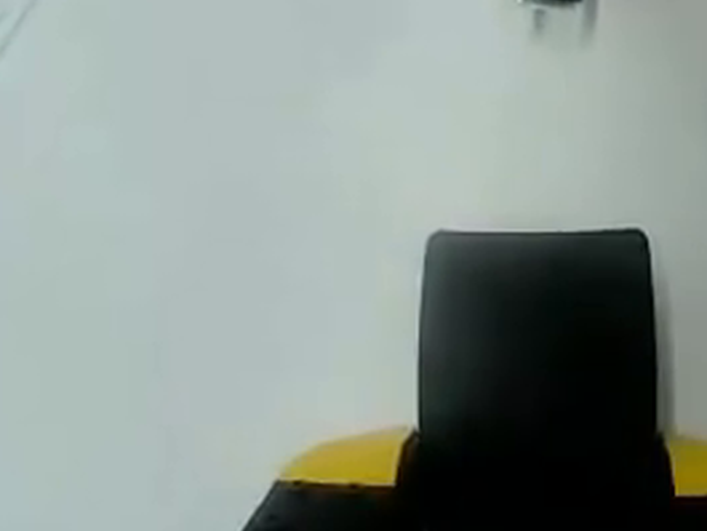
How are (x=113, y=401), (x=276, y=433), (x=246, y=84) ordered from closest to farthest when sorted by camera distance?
(x=276, y=433) < (x=113, y=401) < (x=246, y=84)

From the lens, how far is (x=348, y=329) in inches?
6.15

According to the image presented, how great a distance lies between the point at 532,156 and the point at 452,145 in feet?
0.08

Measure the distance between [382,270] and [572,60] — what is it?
0.300 feet

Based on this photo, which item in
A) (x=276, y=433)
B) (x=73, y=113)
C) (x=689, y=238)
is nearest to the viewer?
(x=689, y=238)

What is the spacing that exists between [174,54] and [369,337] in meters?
0.15

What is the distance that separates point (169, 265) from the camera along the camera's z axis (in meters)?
0.18

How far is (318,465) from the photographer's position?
0.10 m

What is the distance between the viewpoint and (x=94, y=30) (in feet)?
0.85

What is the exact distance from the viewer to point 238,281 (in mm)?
173

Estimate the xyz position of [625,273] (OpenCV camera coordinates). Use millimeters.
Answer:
(51, 3, 99)

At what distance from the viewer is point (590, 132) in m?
0.15

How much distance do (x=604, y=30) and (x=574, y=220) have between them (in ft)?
0.24

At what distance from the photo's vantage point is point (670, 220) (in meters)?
0.14

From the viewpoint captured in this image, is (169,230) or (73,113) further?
(73,113)

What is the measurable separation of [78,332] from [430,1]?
0.583 feet

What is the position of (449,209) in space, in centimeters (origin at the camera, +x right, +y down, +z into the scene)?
(2.7, -1.6, 15.8)

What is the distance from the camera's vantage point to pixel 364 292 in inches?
6.24

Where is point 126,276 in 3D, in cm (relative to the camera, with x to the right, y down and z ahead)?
(-8.1, 0.7, 18.9)

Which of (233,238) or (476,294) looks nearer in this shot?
(476,294)

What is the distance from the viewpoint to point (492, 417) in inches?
3.96

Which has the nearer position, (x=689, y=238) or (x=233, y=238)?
(x=689, y=238)

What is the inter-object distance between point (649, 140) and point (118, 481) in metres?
0.20
